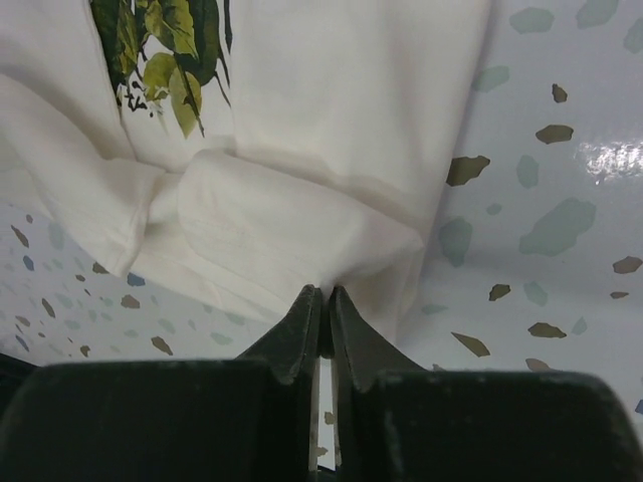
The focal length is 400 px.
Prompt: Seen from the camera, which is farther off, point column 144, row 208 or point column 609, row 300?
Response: Point column 144, row 208, I'd say.

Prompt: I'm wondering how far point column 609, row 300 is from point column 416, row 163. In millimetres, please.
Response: It comes to 88 mm.

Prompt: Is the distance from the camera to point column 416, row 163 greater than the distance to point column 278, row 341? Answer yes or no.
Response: Yes.

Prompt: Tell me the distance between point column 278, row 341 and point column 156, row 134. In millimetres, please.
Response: Estimated: 146 mm.

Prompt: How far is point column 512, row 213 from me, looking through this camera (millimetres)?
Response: It's about 144 mm away.

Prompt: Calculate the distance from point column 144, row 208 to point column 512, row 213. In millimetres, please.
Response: Estimated: 156 mm.

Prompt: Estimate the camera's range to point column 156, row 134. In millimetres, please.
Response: 192 mm.

